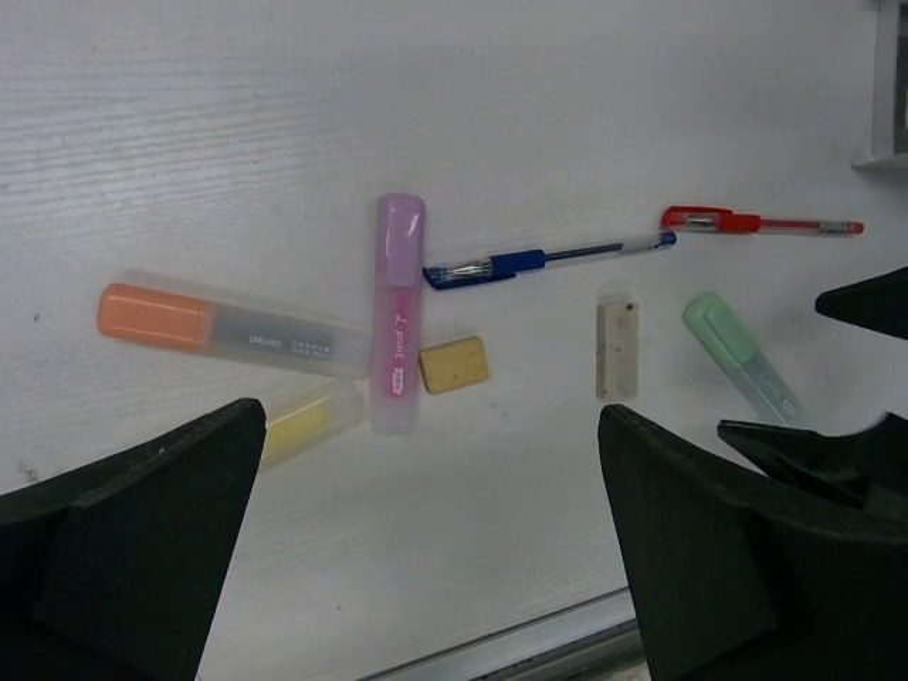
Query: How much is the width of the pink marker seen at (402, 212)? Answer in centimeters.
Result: approximately 2.3 cm
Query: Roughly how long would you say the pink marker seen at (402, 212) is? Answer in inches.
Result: approximately 4.7 in
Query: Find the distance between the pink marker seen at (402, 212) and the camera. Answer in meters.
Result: approximately 0.272 m
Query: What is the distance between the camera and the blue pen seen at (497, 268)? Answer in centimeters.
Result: approximately 28.5 cm
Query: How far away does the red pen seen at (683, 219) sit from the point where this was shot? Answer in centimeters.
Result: approximately 31.4 cm
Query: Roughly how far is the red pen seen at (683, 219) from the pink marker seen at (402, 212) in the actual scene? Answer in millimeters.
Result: approximately 162 mm
